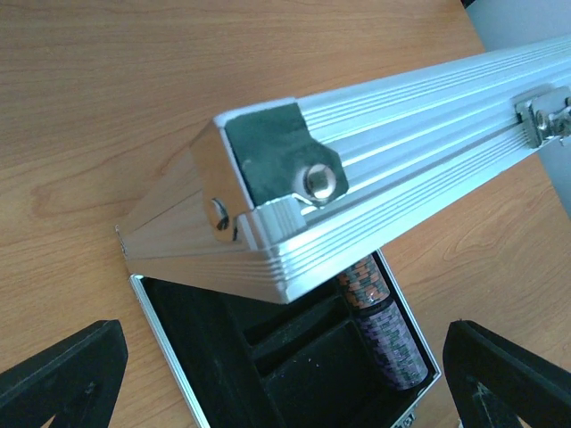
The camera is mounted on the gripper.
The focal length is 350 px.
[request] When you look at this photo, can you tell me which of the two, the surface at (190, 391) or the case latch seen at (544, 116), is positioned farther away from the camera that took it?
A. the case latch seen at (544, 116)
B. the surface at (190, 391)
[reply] B.
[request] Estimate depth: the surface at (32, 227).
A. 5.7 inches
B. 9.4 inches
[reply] B.
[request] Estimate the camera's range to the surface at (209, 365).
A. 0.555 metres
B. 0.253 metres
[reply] B.
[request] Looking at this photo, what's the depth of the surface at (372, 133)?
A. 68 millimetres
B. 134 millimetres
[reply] A.
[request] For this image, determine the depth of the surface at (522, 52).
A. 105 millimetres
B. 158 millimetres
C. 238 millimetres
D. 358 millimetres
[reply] A.
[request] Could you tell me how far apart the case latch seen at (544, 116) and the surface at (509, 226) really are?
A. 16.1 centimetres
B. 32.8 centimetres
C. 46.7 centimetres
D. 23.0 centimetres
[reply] C.
